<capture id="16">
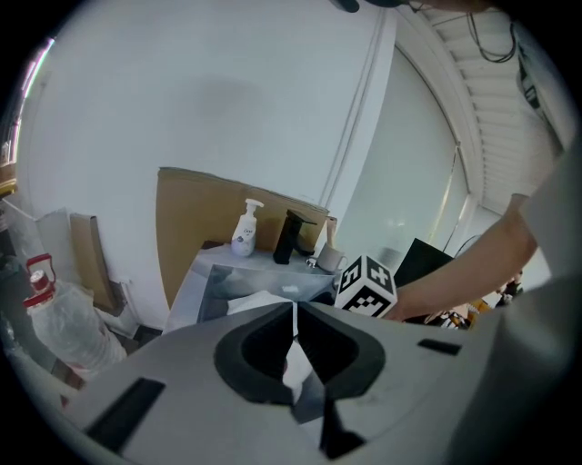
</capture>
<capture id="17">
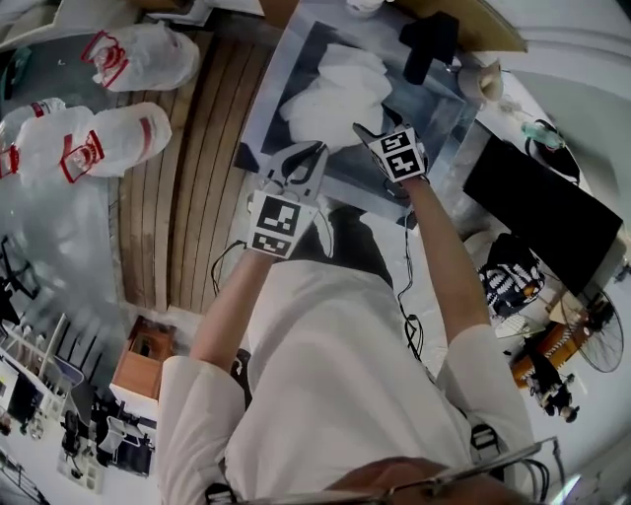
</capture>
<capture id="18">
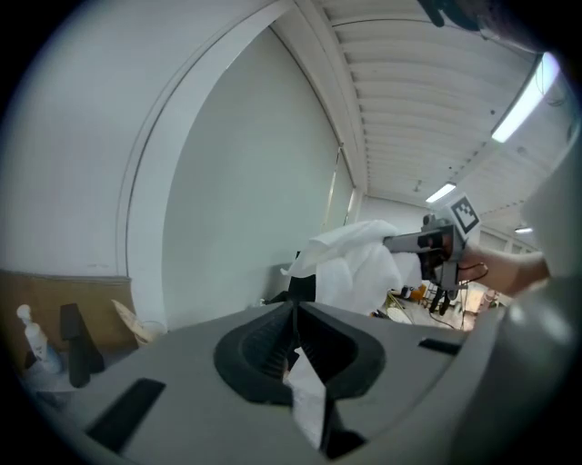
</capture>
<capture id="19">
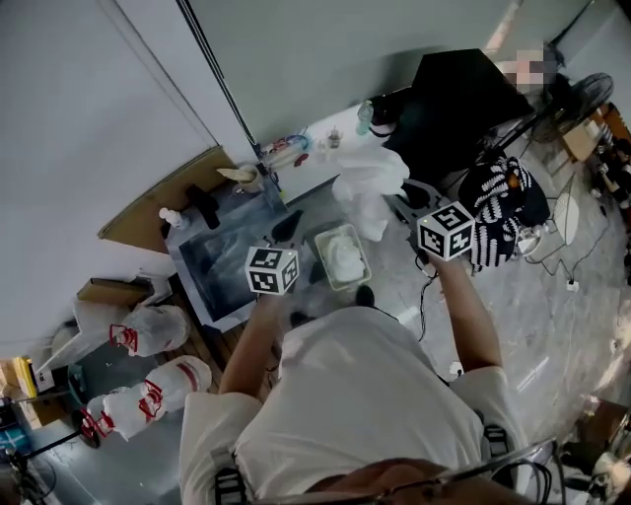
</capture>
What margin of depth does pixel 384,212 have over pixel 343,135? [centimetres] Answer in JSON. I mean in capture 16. {"estimate_cm": 47.8}
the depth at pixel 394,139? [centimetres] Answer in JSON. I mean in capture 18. {"estimate_cm": 164.9}
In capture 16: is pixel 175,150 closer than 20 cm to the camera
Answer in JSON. {"estimate": false}
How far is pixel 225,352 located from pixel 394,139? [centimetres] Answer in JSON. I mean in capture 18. {"estimate_cm": 280.4}
